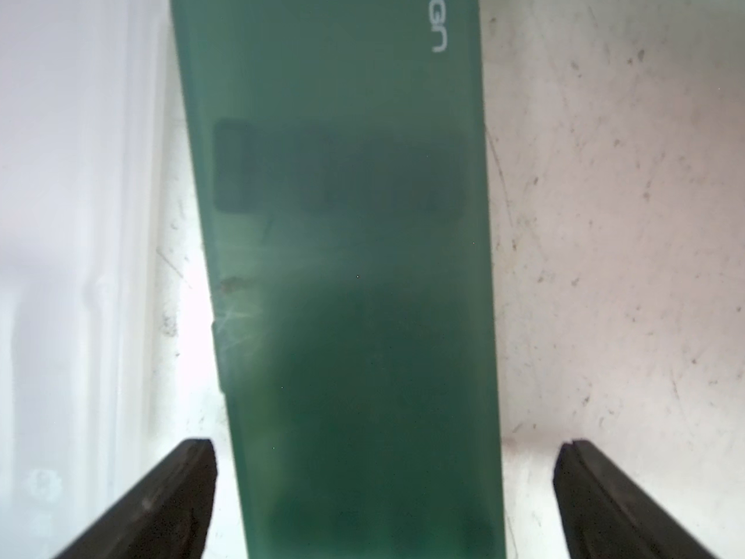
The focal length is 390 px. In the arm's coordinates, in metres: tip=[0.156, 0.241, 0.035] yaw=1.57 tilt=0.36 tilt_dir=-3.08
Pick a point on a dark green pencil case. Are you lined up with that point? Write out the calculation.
Dark green pencil case: pixel (338, 194)
Spot straight below the gripper: (402, 450)
Offset right in the picture: about -0.016 m
Offset up in the picture: about 0.061 m
Picture right, in the arm's axes = (cos(yaw), sin(yaw)) = (cos(1.57), sin(1.57)) = (0.001, 1.000)
Picture up, in the arm's axes = (-sin(yaw), cos(yaw)) = (-1.000, 0.001)
Move = offset right * picture right + offset up * picture up = -0.016 * (0.001, 1.000) + 0.061 * (-1.000, 0.001) = (-0.061, -0.016) m
Target = tip + move = (0.156, 0.241) + (-0.061, -0.016) = (0.095, 0.225) m
Distance to move = sqrt((-0.061)^2 + (-0.016)^2) = 0.063 m
Lined up (within 0.02 m)? 0.063 >= 0.02, so no
